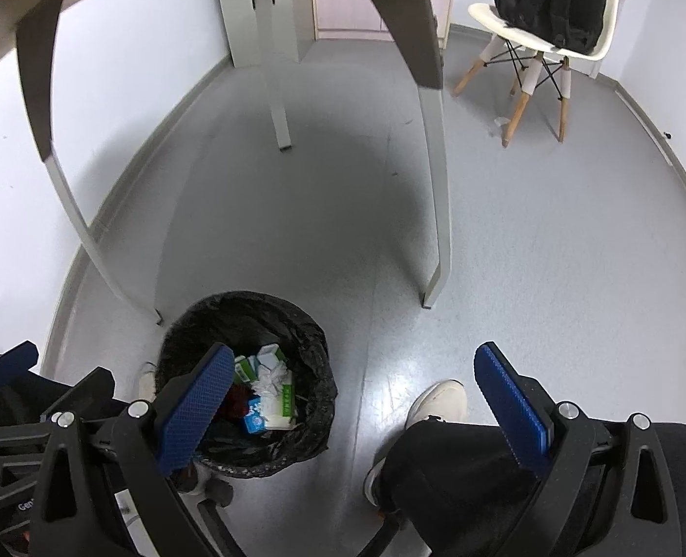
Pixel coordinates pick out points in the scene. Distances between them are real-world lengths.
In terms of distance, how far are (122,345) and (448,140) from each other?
1173 millimetres

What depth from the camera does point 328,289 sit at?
0.673 meters

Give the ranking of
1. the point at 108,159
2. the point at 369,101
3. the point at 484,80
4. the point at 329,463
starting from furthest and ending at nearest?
the point at 484,80
the point at 369,101
the point at 108,159
the point at 329,463

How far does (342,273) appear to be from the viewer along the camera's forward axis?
69.0 cm

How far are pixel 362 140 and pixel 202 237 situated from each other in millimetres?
578

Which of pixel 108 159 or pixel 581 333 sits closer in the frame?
pixel 581 333

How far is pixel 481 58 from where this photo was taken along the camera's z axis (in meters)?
0.820

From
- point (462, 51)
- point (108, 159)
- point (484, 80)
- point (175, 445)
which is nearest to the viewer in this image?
point (175, 445)

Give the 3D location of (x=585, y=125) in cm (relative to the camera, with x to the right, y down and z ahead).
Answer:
(122.7, -76.8, 100.0)

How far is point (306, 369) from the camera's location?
0.547 m

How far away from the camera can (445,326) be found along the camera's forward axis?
0.624m

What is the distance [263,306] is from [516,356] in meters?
0.545

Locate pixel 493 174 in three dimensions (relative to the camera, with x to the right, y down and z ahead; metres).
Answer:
(0.474, -0.325, 0.820)

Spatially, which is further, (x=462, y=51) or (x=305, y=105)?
(x=462, y=51)

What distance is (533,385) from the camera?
7.7cm

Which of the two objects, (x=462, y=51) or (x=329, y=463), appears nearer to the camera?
(x=329, y=463)

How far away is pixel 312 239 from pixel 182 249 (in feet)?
1.207

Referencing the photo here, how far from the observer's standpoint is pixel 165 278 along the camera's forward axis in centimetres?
70.5

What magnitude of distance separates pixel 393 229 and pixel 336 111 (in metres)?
0.571

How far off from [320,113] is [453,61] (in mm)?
911

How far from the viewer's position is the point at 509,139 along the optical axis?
85.7 cm

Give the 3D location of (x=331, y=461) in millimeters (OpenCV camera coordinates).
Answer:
(-27, 360, 512)

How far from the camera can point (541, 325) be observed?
0.605 meters
